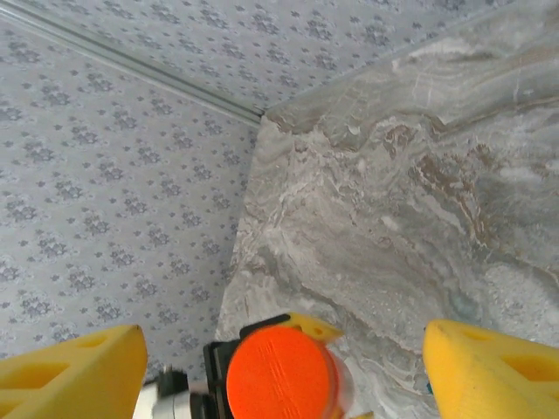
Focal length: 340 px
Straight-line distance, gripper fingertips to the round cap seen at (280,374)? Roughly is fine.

It measures 3 in.

